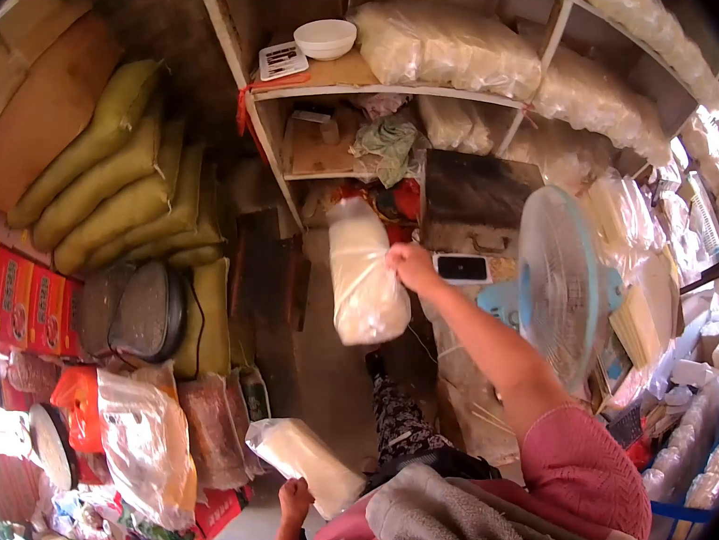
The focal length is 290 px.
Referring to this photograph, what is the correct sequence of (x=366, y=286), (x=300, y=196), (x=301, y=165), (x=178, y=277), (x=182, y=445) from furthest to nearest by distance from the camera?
(x=300, y=196), (x=301, y=165), (x=178, y=277), (x=182, y=445), (x=366, y=286)

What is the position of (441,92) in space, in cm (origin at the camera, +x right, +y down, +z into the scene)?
(21.6, -45.6, 62.4)

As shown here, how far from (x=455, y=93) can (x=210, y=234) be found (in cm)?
94.7

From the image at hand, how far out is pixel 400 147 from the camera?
3.127ft

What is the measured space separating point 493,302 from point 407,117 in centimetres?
74.9

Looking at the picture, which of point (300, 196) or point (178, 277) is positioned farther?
point (300, 196)

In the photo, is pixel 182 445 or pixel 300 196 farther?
pixel 300 196

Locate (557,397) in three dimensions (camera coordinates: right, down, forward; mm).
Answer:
(212, 133, 232)

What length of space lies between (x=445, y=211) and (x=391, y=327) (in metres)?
0.35

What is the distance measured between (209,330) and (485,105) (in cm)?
127.2

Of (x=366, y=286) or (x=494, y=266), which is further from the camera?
(x=494, y=266)

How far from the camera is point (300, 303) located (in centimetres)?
124.1

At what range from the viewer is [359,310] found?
1.640 feet

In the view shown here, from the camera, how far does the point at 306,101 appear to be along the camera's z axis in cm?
108.5

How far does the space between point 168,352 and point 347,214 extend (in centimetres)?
66.9

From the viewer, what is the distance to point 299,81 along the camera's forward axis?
0.58 metres

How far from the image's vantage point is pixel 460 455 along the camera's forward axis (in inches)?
16.06

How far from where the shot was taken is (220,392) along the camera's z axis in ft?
2.63

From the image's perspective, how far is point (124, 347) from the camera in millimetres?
689

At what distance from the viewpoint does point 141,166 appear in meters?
0.56

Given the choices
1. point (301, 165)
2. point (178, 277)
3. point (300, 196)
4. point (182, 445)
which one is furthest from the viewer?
point (300, 196)

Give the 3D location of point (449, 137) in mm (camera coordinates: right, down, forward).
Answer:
(317, -458, 895)

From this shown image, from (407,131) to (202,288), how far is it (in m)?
0.92
